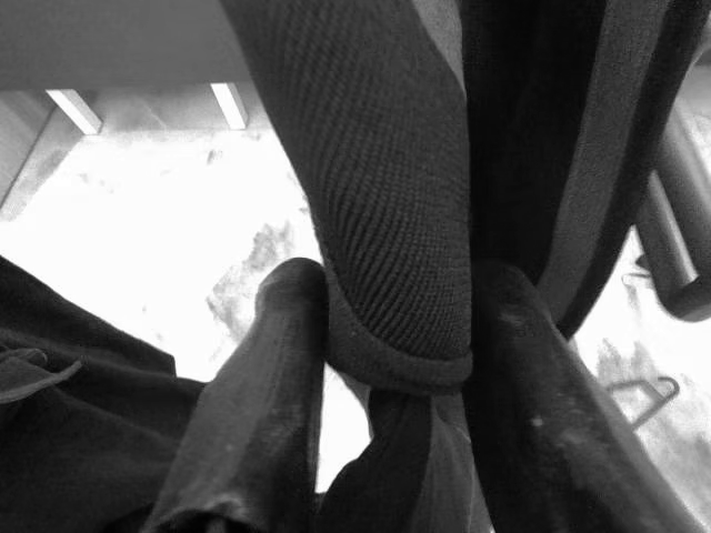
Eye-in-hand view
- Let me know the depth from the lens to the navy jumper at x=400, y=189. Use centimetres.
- 5.8 centimeters
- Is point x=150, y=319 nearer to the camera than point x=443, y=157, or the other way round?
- Point x=443, y=157
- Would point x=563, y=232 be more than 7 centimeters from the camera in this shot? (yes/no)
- Yes
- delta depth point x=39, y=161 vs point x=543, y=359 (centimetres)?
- 96.5 centimeters
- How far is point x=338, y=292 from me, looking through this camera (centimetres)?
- 6.7 centimeters
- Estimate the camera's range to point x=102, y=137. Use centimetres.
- 106.0 centimeters
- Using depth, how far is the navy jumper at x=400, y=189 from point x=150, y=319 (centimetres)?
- 86.6 centimeters
